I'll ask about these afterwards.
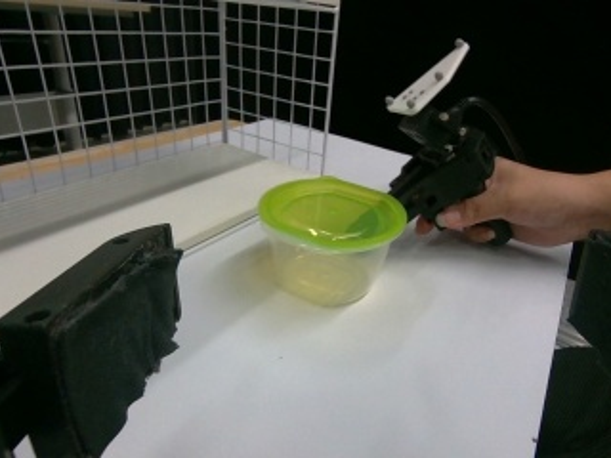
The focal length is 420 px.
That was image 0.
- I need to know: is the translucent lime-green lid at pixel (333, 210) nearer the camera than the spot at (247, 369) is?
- no
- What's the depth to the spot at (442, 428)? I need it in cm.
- 21.4 centimetres
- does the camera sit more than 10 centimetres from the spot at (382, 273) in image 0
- yes
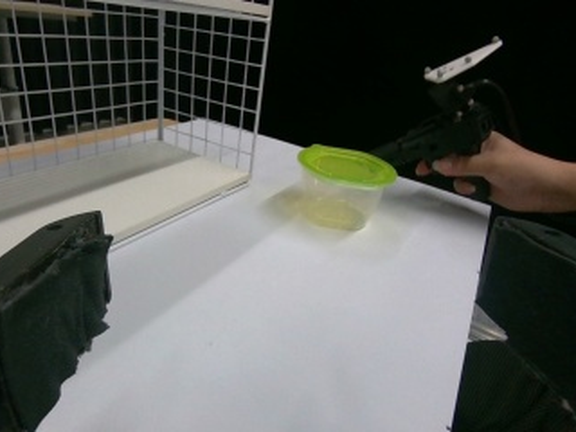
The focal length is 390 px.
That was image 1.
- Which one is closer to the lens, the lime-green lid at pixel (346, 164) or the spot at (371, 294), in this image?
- the spot at (371, 294)
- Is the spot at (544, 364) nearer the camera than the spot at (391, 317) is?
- yes
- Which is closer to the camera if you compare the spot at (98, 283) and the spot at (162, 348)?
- the spot at (98, 283)
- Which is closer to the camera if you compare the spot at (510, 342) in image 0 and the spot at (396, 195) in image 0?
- the spot at (510, 342) in image 0
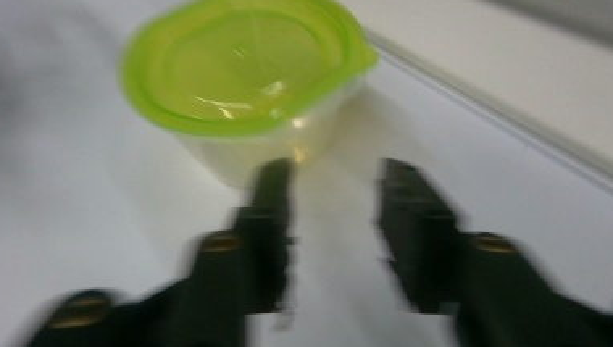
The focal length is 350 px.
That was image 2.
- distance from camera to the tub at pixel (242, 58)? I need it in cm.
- 15.9 centimetres
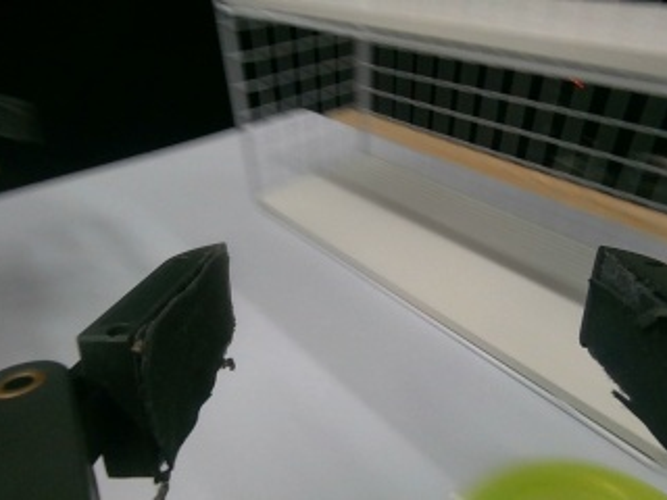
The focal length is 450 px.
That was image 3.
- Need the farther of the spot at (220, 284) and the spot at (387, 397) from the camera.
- the spot at (387, 397)
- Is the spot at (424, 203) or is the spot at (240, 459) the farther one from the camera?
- the spot at (424, 203)
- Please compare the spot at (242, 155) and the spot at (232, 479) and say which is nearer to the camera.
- the spot at (232, 479)
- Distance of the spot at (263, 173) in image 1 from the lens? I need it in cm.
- 53.0 centimetres
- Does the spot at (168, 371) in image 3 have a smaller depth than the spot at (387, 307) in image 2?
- yes
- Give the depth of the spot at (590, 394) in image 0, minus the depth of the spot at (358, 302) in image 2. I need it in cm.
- 15.1 centimetres
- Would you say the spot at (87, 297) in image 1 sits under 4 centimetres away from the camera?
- no
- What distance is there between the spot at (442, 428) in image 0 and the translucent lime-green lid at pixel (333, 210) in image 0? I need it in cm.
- 17.2 centimetres
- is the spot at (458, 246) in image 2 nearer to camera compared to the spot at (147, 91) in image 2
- yes
